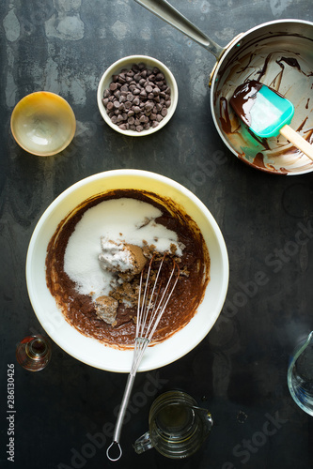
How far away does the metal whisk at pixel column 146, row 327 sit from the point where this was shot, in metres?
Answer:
The depth is 0.660 m.
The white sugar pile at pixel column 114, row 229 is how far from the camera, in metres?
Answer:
Its depth is about 0.643 m.
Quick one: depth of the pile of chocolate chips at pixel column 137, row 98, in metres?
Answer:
Approximately 0.657 m.
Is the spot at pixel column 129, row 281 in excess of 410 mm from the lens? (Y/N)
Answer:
Y
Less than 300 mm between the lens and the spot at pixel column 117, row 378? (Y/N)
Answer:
N
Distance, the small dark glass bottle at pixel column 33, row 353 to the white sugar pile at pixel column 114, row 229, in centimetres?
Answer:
19.2 cm
